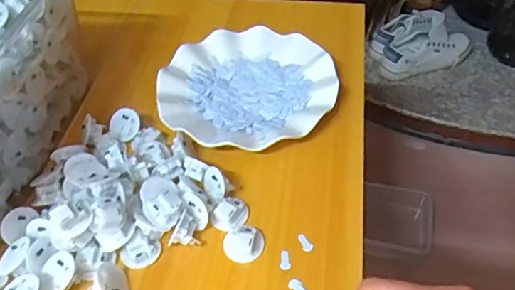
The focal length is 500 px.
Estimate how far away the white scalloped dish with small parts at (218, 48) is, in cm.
53.8
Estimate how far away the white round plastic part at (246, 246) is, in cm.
41.2
